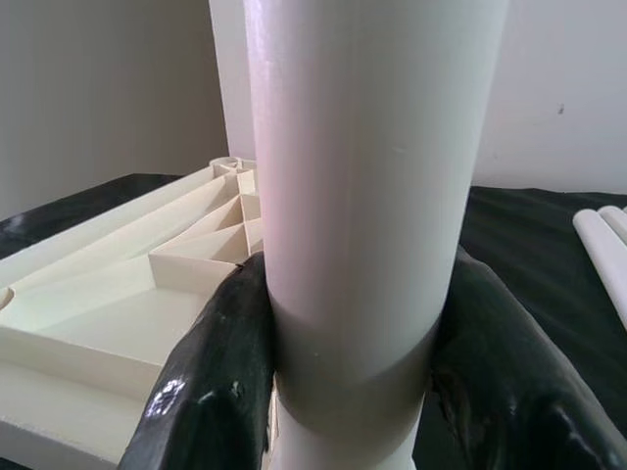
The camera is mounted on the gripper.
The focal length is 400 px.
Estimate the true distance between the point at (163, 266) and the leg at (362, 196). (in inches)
About 12.6 inches
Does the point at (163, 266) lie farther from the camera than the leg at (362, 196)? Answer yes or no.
Yes
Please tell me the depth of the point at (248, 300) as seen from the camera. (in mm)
About 68 millimeters
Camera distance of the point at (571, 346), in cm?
About 26.2 centimeters
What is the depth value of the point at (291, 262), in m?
About 0.064 meters
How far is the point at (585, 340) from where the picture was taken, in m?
About 0.266 meters
